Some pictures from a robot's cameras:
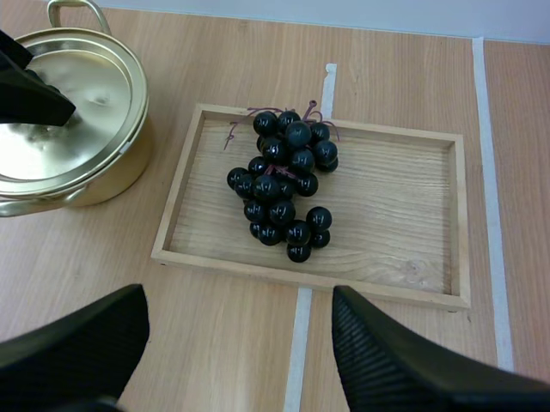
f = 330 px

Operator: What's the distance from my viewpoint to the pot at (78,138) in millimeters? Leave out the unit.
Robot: 265
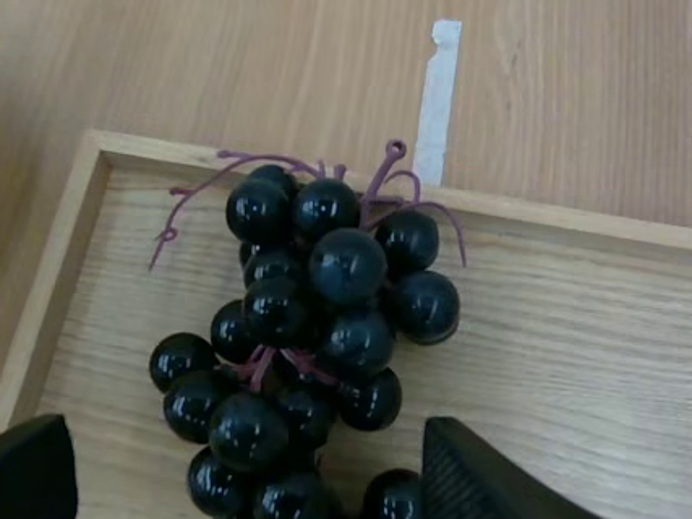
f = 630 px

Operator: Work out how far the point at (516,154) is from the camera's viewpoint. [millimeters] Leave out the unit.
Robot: 257
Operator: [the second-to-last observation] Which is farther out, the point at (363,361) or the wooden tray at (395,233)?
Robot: wooden tray at (395,233)
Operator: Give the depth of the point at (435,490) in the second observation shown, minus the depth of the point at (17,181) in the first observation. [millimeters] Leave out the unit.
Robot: -144
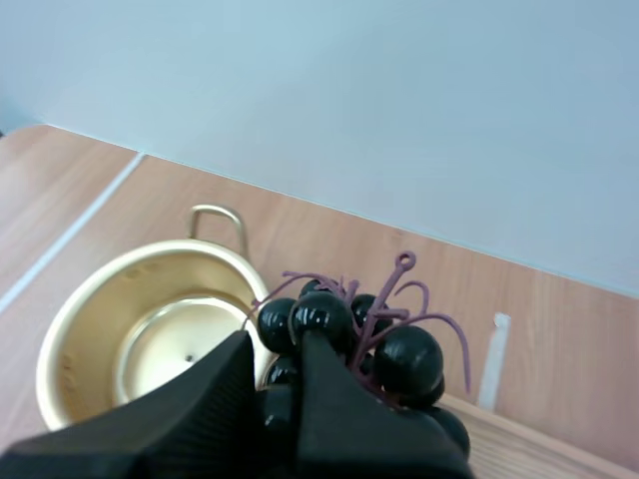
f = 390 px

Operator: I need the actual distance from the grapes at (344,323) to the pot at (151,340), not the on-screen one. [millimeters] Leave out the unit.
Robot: 262
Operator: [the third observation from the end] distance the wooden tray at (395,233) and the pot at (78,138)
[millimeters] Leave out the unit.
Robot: 278
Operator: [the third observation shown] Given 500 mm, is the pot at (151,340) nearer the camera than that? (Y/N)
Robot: Y.
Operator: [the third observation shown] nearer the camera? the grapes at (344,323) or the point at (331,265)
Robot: grapes at (344,323)
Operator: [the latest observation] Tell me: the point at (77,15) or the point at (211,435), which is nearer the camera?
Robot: point at (211,435)
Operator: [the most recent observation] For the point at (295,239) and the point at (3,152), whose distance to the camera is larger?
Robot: point at (3,152)
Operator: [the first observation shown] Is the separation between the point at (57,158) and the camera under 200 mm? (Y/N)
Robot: N.
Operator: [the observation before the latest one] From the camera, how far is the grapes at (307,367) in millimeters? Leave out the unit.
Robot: 179
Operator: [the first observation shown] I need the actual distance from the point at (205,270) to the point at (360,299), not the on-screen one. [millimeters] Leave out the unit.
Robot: 202
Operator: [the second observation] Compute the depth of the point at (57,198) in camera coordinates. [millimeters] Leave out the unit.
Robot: 250
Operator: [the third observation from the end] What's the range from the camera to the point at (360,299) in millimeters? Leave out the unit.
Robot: 101
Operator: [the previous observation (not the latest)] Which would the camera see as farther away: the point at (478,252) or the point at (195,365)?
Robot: point at (478,252)
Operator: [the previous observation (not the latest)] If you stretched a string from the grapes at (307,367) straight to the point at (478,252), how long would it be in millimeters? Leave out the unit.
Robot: 88
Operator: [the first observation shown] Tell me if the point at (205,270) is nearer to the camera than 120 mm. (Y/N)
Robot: N.
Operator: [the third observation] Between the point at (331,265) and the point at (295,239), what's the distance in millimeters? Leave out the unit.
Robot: 50
